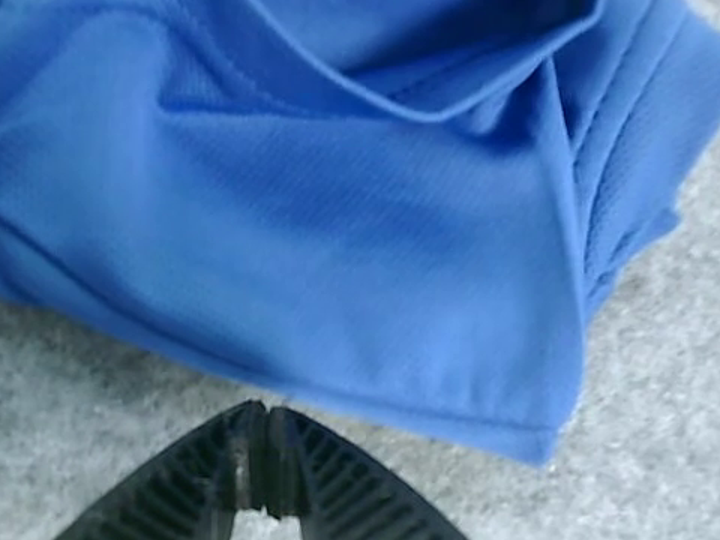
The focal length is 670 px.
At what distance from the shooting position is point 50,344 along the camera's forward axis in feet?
0.449

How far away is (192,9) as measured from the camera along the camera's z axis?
0.450 ft

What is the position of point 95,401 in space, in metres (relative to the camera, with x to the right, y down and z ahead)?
(-0.054, 0.027, 0.138)

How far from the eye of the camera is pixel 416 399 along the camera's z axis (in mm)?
139

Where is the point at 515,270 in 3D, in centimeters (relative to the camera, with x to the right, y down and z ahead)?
(3.2, 0.0, 14.0)

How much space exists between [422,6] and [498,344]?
0.073 m

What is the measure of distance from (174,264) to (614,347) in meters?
0.104

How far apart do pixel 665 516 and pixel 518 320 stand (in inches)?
2.68

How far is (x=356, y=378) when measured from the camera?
5.33 inches

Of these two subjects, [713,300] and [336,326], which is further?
[713,300]

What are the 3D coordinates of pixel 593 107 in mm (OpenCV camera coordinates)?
(49, -34, 144)

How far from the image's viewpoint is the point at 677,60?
14.4cm

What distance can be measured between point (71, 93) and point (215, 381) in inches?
2.53

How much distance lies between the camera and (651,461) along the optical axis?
16.3 centimetres

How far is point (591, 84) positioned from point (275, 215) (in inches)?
2.81

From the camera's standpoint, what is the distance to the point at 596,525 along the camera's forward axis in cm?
15.9

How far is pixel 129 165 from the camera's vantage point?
13.4cm

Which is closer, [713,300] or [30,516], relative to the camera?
[30,516]

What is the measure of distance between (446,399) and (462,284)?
0.024 metres

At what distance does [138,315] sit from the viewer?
0.132 metres

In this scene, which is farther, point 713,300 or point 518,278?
point 713,300
